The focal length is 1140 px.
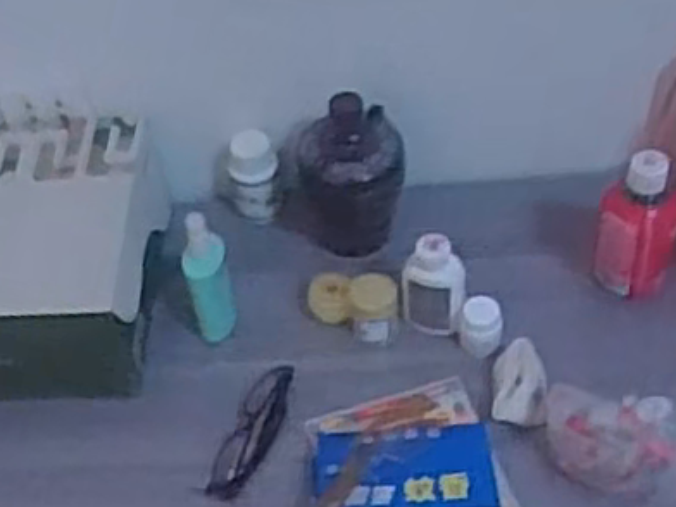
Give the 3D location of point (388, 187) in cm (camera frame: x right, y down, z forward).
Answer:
(4.9, -6.4, 111.0)

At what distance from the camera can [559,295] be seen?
3.963 ft

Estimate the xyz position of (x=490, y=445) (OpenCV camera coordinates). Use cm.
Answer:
(12.7, 16.1, 95.4)

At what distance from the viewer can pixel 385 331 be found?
106.6 centimetres

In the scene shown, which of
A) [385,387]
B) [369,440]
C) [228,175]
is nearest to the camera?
[369,440]

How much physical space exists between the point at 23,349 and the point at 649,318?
0.612 meters

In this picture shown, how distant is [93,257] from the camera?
3.241ft

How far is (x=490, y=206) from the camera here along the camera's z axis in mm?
1233

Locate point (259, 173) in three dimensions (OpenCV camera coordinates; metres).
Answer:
(-0.080, -0.081, 1.156)

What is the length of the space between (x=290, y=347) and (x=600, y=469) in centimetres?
30.7

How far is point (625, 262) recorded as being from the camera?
42.11 inches

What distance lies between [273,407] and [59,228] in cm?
25.2

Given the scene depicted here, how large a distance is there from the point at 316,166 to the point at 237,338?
18.0 cm

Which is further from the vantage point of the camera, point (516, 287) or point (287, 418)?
point (516, 287)

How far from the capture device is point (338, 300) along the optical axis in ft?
3.548

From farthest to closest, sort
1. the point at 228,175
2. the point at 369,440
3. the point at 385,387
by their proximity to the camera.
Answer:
the point at 228,175
the point at 385,387
the point at 369,440

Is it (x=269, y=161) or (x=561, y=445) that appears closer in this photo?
(x=561, y=445)

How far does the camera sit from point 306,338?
108.4cm

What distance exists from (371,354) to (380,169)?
0.570 feet

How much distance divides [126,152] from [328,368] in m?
0.280

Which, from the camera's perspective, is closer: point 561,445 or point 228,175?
point 561,445

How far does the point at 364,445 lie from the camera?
3.030 feet

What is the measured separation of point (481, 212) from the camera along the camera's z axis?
1233 mm
